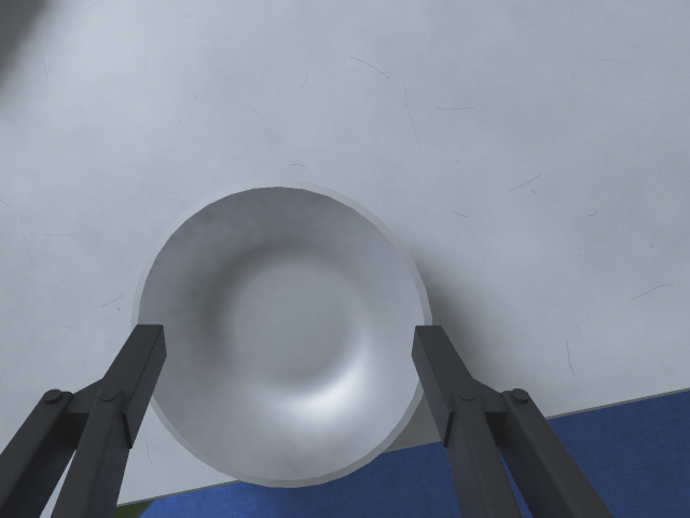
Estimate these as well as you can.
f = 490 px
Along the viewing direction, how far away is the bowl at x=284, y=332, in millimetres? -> about 218 millimetres
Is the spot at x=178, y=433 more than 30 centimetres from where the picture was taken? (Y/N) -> N
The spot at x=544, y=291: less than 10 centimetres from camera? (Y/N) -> N
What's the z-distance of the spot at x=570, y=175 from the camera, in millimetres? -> about 210 millimetres
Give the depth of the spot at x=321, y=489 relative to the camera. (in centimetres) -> about 99.3 centimetres
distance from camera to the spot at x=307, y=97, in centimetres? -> about 21.8 centimetres
